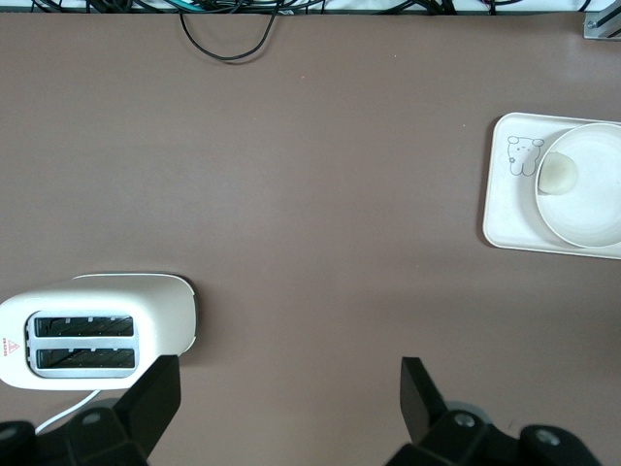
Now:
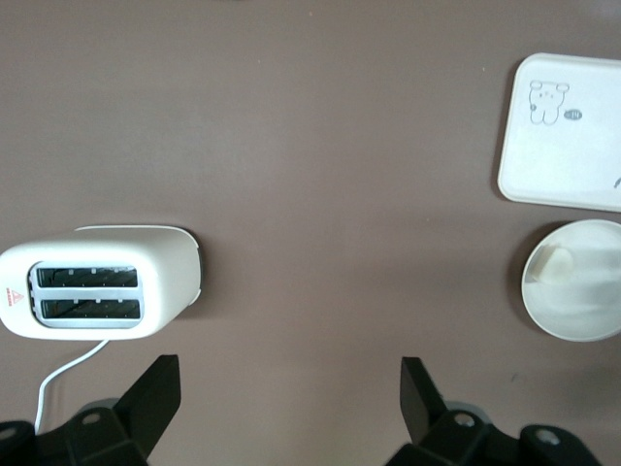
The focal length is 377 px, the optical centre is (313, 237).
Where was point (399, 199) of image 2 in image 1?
[389, 246]
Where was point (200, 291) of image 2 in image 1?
[195, 338]
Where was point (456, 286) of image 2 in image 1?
[448, 331]
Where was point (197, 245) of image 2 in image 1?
[193, 292]
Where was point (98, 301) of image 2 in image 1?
[93, 350]
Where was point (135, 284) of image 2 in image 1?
[131, 333]
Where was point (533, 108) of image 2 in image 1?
[512, 160]
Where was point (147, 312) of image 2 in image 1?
[142, 360]
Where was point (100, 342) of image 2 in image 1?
[92, 391]
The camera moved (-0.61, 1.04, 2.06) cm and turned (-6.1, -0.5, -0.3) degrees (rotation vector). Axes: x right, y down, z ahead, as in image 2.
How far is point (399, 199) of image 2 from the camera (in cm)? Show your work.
Same point in image 1: (389, 246)
Lens distortion: small
Corrected for the turn = (389, 246) rotated by (6.1, 0.5, 0.3) degrees = (393, 206)
Disparity in y = 206 − 199 = 7 px, too small to triangulate
Depth ≈ 60.5 cm
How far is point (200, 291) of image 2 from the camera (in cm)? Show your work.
Same point in image 1: (195, 338)
Lens distortion: small
Corrected for the turn = (195, 338) rotated by (6.1, 0.5, 0.3) degrees = (201, 295)
Disparity in y = 295 − 291 = 4 px, too small to triangulate
Depth ≈ 63.0 cm
